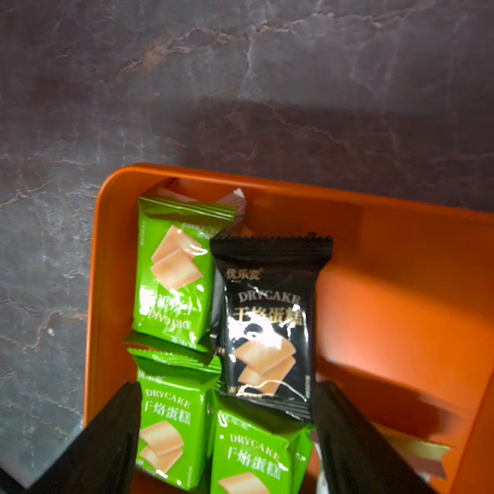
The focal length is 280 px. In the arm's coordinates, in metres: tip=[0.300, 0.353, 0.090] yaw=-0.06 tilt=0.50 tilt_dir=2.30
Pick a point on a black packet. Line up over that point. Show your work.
Black packet: at (263, 332)
Where the gripper would land: (256, 347)
Offset right in the picture ≈ 0.004 m
Offset up in the picture ≈ 0.007 m
Picture right, in the arm's axes = (cos(yaw), sin(yaw)) = (cos(-0.06), sin(-0.06)) = (0.998, -0.060)
Picture up, in the arm's axes = (-sin(yaw), cos(yaw)) = (0.060, 0.998)
Move = offset right · picture right + offset up · picture up = 0.004 · (0.998, -0.060) + 0.007 · (0.060, 0.998) = (0.004, 0.007) m
Goal = tip + move = (0.300, 0.353) + (0.004, 0.007) = (0.304, 0.360) m
Distance to move = √(0.004² + 0.007²) = 0.008 m
Lined up before the move (within 0.02 m)? 0.008 < 0.02, so yes
